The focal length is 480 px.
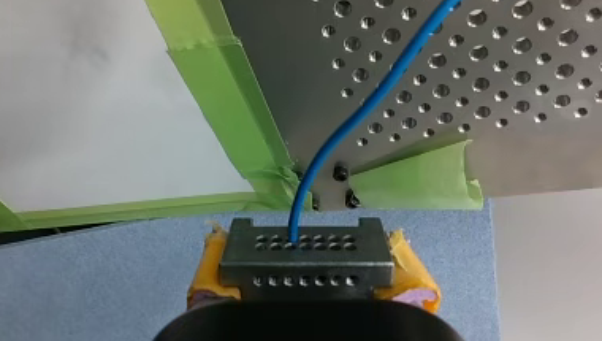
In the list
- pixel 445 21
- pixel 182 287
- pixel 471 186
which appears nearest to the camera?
pixel 445 21

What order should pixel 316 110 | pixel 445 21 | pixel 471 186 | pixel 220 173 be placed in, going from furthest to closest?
pixel 220 173
pixel 471 186
pixel 316 110
pixel 445 21

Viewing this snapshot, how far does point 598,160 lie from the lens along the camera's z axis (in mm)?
288

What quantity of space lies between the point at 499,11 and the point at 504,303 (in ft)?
1.31

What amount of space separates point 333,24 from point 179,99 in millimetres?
111

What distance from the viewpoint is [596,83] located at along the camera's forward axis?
24.8cm

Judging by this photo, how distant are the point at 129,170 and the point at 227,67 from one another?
141 mm

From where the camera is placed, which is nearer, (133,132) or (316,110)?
(316,110)

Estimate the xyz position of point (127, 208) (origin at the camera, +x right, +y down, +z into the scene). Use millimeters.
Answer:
(-148, 33, 406)

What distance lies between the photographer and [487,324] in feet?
1.54

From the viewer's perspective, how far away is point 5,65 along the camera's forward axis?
30.0 centimetres

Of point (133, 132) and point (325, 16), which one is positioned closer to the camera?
point (325, 16)

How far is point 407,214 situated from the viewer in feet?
1.32

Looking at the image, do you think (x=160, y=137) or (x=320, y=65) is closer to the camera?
(x=320, y=65)

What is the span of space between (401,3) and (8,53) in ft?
0.77

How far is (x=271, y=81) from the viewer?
0.28 m

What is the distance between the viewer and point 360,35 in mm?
245

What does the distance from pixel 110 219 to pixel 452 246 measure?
0.30 meters

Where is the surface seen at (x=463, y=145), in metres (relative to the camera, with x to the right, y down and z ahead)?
(0.097, -0.015, 0.288)

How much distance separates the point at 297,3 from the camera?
9.33 inches

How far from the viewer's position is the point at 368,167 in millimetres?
318

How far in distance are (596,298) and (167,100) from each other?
1.603 ft

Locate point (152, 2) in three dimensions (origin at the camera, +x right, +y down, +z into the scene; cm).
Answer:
(-7.6, -8.6, 24.7)
